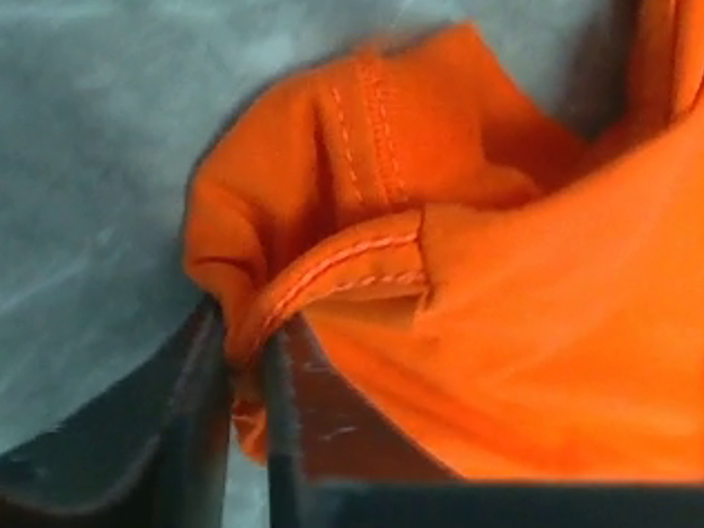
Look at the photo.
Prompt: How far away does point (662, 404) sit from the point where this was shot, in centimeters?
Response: Approximately 20 centimeters

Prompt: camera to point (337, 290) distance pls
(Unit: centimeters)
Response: Approximately 14 centimeters

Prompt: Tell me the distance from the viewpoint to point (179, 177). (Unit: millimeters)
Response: Approximately 139 millimeters

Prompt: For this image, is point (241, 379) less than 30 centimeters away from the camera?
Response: Yes

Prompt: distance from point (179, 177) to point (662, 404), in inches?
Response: Approximately 5 inches

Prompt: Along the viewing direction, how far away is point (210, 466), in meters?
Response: Approximately 0.13 meters

